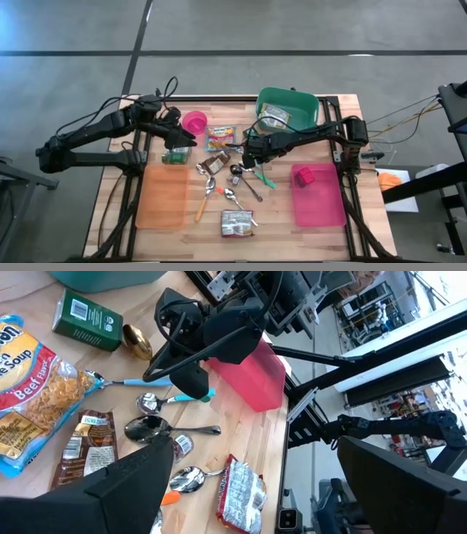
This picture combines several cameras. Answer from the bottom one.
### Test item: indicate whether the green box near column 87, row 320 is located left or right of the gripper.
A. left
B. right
A. left

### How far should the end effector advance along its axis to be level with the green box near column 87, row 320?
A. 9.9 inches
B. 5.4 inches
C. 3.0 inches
A. 9.9 inches

